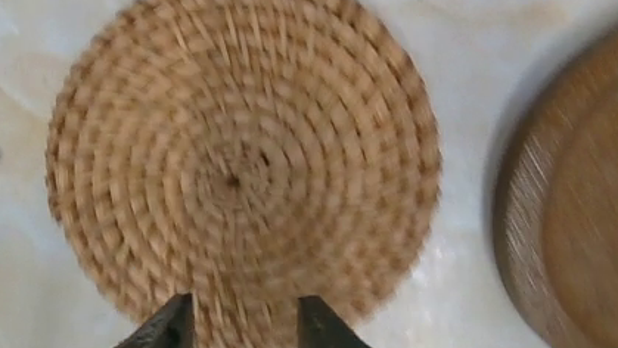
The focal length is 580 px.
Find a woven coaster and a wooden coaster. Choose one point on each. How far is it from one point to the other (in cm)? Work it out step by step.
Woven coaster: pixel (245, 157), depth ≈ 15.6 cm
Wooden coaster: pixel (611, 223), depth ≈ 15.1 cm
Gap across the image ≈ 9.8 cm
Depth gap = 15.6 - 15.1 = 0.5 cm
Straight-line distance = √(gap across the image² + depth gap²) = √(9.8² + 0.5²) = 9.8 cm
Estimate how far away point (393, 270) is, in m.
0.162
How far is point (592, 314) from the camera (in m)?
0.157
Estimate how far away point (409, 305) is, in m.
0.169
